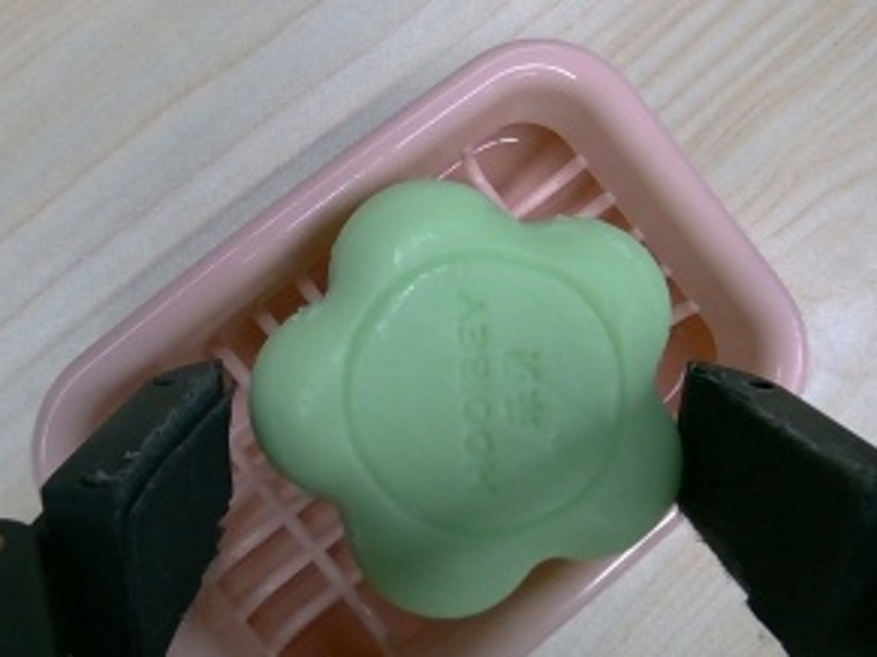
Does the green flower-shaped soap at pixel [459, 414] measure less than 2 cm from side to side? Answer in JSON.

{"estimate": false}

